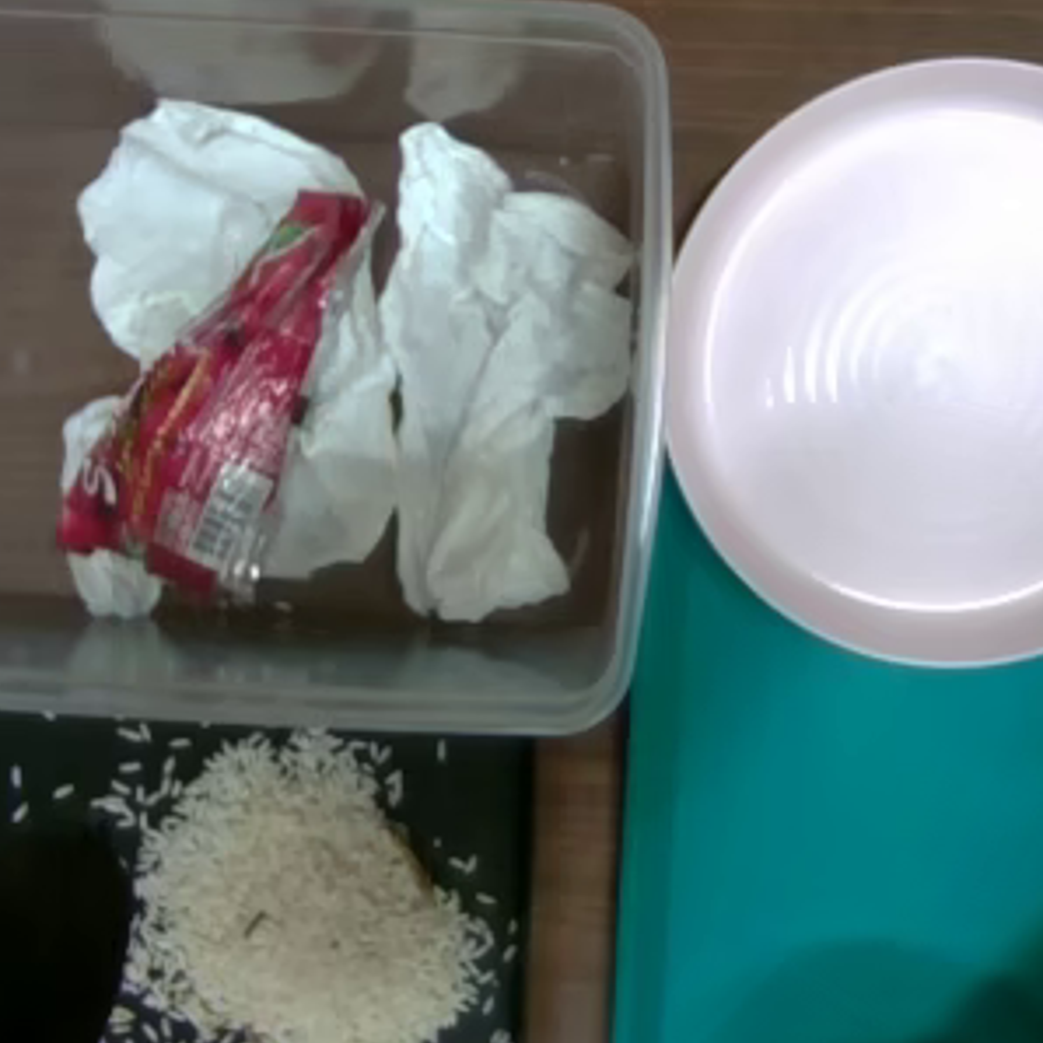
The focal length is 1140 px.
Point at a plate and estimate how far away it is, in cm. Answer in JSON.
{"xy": [964, 383], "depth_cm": 37.2}
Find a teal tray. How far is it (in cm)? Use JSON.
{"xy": [925, 841], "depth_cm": 38.0}
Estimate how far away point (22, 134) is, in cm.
38.5
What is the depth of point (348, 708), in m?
0.29
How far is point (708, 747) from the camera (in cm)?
38.0
